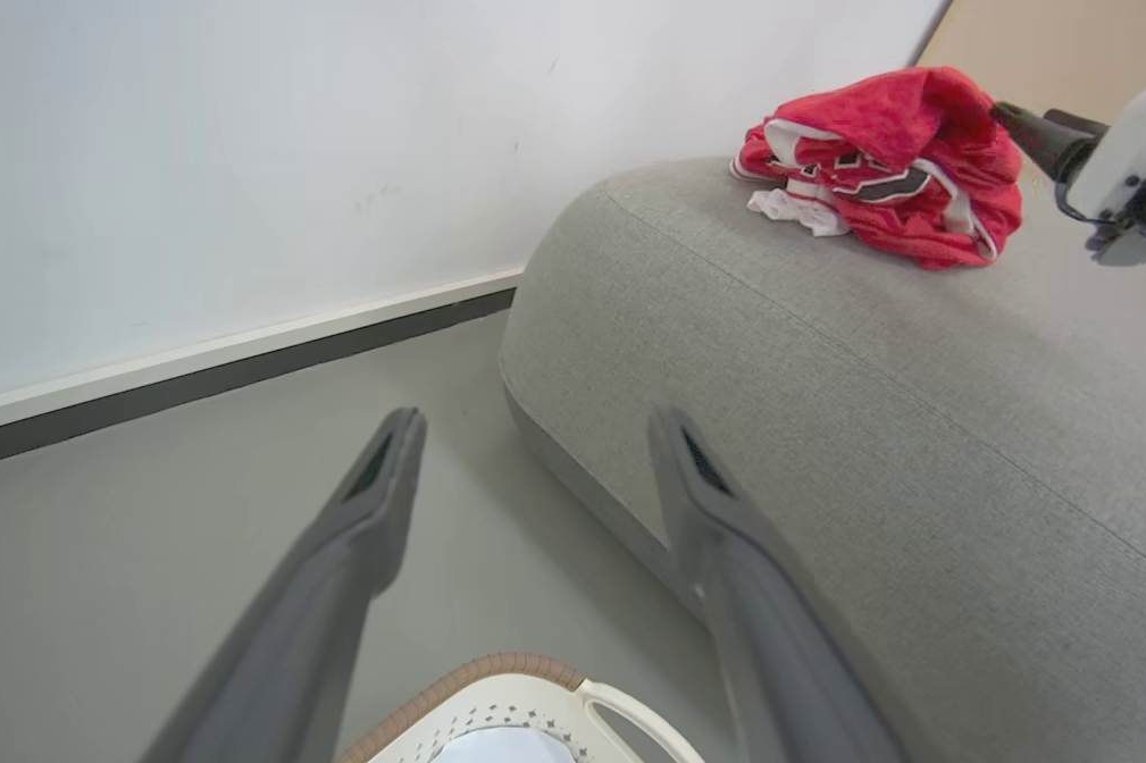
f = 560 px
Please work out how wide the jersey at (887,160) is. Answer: 12 centimeters, roughly.
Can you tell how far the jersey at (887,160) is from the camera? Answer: Looks like 36 centimeters.
